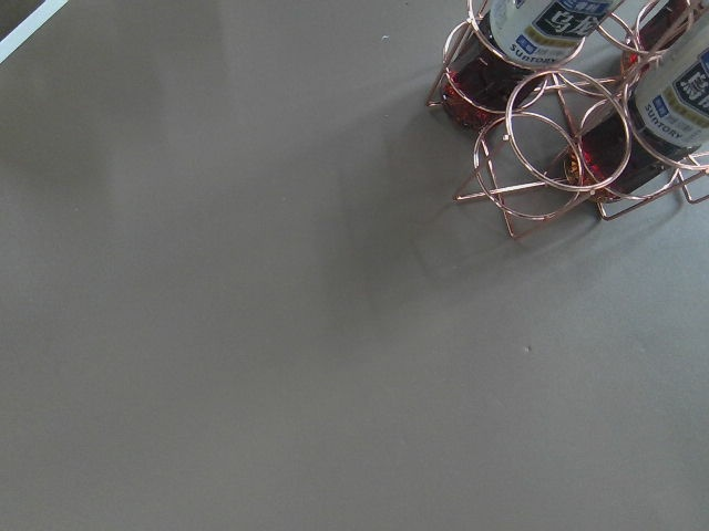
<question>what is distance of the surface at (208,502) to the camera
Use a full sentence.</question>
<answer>The depth of the surface at (208,502) is 35.6 cm.</answer>
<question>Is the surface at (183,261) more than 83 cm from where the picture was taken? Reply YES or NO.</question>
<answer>NO.</answer>
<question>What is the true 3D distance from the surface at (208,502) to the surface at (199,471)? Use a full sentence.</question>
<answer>The segment joining the surface at (208,502) and the surface at (199,471) has a length of 2.2 cm.</answer>
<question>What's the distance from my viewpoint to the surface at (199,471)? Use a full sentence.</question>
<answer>The distance from the camera to the surface at (199,471) comes out to 36.0 cm.</answer>
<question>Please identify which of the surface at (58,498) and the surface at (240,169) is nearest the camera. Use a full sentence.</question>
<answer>Comparing the surface at (58,498) and the surface at (240,169), the smaller distance from the camera belongs to the surface at (58,498).</answer>
